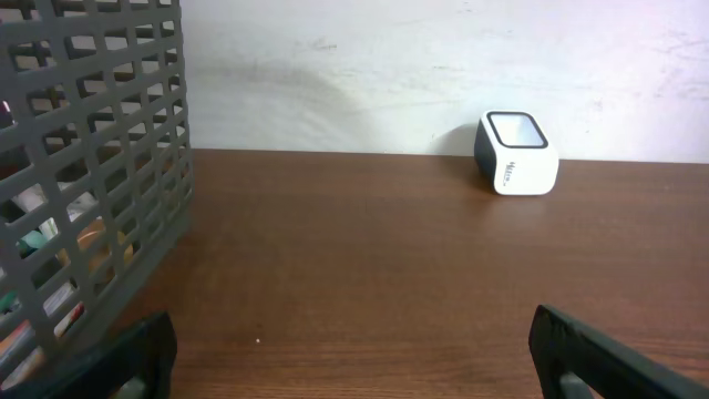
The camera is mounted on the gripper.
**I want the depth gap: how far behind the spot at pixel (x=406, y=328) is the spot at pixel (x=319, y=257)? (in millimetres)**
~76 mm

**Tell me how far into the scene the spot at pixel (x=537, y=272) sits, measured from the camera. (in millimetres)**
~377 mm

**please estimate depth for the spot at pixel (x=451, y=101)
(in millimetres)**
~588 mm

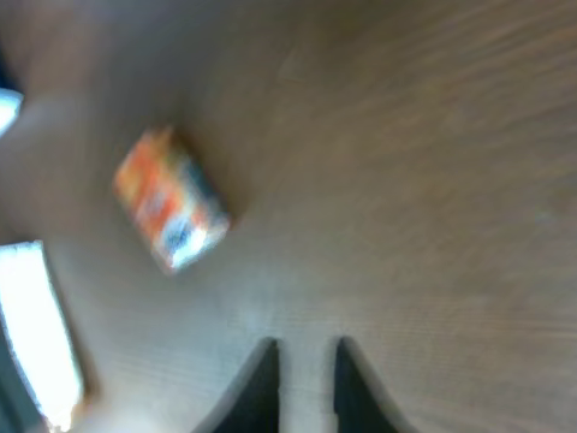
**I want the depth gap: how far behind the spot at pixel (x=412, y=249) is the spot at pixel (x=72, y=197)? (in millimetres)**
~183 mm

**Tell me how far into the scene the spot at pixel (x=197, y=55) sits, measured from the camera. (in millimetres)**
~229 mm

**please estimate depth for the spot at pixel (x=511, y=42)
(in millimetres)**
~139 mm

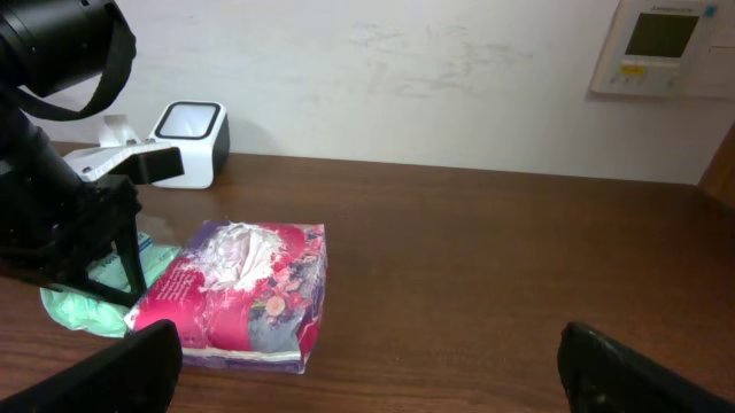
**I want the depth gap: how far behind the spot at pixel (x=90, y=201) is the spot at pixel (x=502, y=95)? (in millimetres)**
~333 mm

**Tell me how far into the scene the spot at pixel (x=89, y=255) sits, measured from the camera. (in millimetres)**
~232 mm

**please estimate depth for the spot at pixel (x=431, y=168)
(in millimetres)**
~630 mm

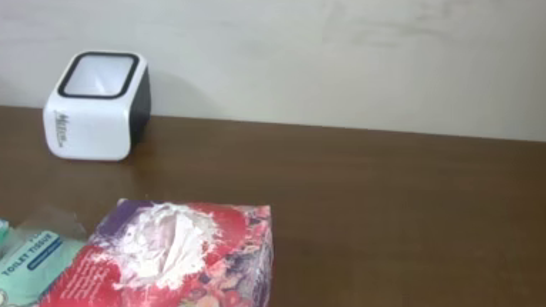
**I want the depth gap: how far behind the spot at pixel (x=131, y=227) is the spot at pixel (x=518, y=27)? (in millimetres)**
~224 mm

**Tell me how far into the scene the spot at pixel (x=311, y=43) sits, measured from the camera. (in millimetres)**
~585 mm

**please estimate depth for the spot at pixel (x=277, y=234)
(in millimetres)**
~411 mm

